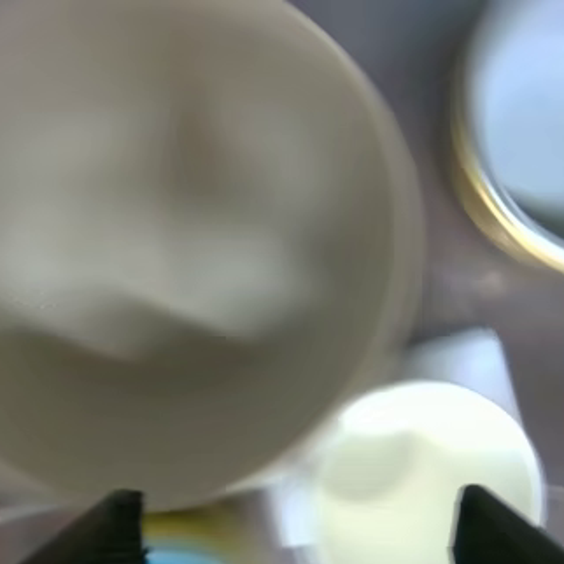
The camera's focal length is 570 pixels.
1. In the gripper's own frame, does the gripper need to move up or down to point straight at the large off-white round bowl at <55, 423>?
Down.
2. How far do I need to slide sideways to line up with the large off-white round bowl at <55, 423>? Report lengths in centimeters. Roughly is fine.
Left by 8 centimeters.
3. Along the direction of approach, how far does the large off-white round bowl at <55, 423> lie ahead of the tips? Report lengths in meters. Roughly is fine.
0.09 meters.
